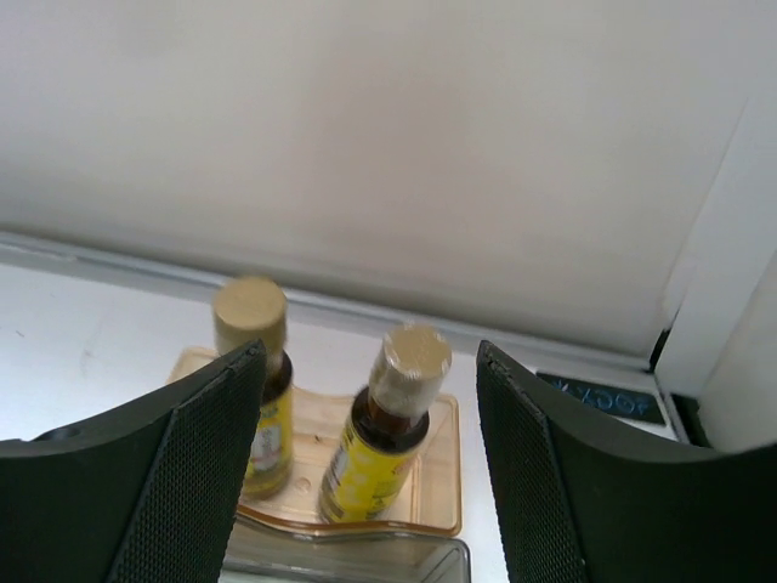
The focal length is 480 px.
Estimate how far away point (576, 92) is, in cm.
31.7
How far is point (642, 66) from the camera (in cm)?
30.4
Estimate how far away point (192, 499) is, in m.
0.095
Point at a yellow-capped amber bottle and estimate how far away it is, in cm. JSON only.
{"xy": [386, 425], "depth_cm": 20.0}
